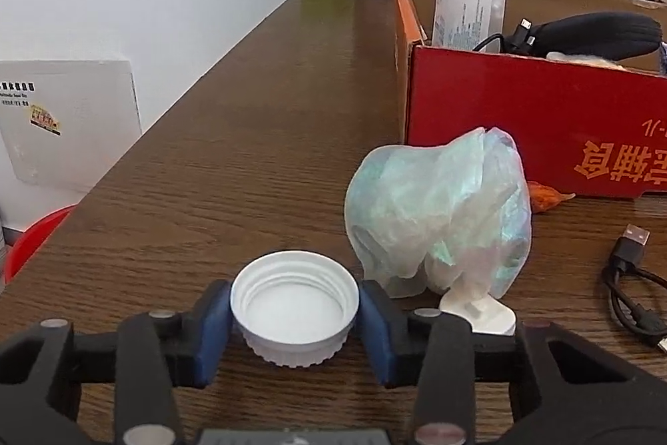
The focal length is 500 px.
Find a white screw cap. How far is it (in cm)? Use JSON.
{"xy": [294, 311], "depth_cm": 13.9}
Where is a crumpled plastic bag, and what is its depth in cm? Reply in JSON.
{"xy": [441, 217], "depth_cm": 15.0}
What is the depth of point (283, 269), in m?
0.148
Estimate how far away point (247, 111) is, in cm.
32.4
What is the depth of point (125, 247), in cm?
21.2
